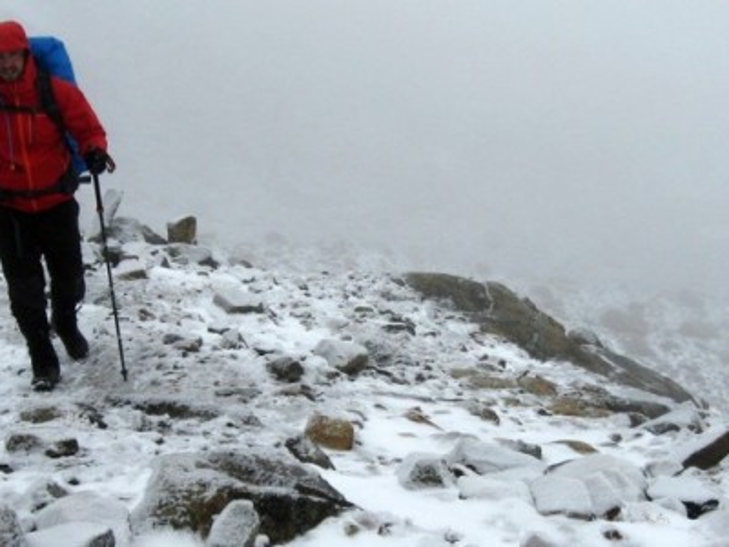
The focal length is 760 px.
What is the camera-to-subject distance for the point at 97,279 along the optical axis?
32.9 feet

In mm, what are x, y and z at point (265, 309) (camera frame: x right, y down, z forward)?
(-1219, 446, 9723)

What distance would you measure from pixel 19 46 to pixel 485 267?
53537 mm

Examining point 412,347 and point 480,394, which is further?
point 412,347

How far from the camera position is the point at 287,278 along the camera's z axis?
42.1 feet

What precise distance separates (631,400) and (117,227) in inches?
372

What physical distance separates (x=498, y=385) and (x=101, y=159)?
4.56m

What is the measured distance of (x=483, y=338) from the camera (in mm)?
10828

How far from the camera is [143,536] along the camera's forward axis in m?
3.24

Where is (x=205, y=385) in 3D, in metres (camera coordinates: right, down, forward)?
(-1.31, 0.93, 6.53)

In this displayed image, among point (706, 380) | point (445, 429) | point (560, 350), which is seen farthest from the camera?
point (706, 380)

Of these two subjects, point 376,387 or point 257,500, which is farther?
point 376,387

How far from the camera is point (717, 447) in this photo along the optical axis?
17.9 feet

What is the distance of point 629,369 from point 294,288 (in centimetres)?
539

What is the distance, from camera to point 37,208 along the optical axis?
6.27m

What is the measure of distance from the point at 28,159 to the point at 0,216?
21.7 inches

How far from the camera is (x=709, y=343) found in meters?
36.9

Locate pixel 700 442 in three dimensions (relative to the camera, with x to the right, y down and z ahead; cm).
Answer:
(251, 126, 546)

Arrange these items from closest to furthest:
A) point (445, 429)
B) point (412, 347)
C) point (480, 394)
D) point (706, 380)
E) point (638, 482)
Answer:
point (638, 482)
point (445, 429)
point (480, 394)
point (412, 347)
point (706, 380)

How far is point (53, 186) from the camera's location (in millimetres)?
6207

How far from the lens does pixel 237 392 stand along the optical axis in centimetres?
635

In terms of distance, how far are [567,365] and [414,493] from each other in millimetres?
6878

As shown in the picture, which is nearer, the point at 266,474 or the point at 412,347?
the point at 266,474
